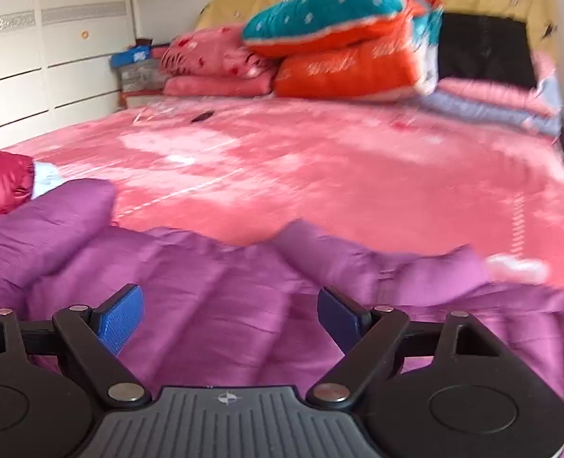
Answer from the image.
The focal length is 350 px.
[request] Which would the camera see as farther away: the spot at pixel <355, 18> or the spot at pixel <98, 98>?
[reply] The spot at pixel <98, 98>.
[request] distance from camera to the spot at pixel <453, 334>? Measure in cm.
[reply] 7.9cm.
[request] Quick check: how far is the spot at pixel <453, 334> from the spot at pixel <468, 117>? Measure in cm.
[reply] 107.7cm.
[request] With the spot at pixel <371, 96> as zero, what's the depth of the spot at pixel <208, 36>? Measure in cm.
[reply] 31.8cm.
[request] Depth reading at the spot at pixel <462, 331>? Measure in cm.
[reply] 8.4cm.
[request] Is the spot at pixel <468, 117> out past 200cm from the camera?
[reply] No.
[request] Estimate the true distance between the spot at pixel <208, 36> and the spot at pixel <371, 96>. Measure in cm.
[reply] 77.8cm.
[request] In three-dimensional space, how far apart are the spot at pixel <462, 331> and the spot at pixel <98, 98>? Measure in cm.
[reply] 256.2cm.
